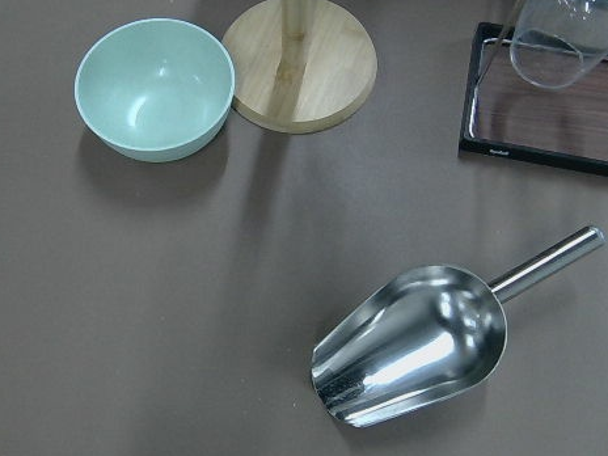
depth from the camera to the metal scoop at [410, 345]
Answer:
About 45.4 centimeters.
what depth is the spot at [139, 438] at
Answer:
About 44.2 centimeters from the camera.
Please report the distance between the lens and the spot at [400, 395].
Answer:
44.3 centimeters, roughly.
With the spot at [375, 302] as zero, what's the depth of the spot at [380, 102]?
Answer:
The spot at [380, 102] sits 10.5 centimeters further back.
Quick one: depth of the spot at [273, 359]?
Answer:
Roughly 47.0 centimeters from the viewpoint.
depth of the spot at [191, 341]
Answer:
Depth: 47.4 centimeters.
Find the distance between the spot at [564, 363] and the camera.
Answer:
47.7 centimeters or so.
